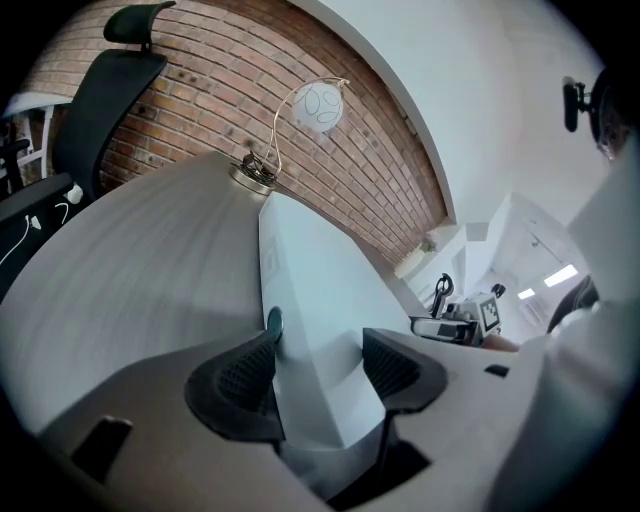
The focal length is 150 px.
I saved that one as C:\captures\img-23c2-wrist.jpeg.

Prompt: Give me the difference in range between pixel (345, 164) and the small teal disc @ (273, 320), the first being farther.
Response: Around 57.3 centimeters.

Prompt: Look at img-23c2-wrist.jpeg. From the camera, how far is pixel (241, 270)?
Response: Around 17.0 centimeters.

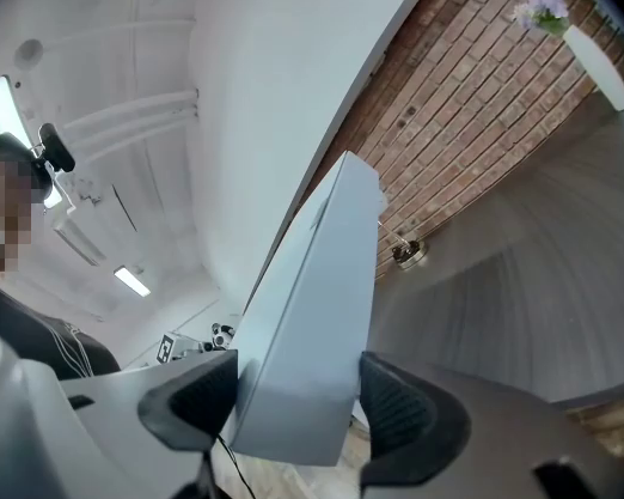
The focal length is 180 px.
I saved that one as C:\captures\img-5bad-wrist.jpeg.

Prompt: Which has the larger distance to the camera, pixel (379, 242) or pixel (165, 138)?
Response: Pixel (165, 138).

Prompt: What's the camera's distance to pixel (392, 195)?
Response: Around 88.4 centimeters.

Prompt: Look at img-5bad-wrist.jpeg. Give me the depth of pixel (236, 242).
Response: Around 205.6 centimeters.

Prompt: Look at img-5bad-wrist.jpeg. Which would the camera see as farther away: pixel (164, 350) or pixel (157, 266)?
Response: Pixel (157, 266).

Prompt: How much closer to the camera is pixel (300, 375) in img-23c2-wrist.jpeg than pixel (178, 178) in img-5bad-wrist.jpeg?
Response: 196.7 centimeters.

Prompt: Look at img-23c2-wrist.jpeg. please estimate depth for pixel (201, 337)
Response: Around 9.1 centimeters.

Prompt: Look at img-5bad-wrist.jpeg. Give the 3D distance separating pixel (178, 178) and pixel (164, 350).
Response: Around 266.0 centimeters.

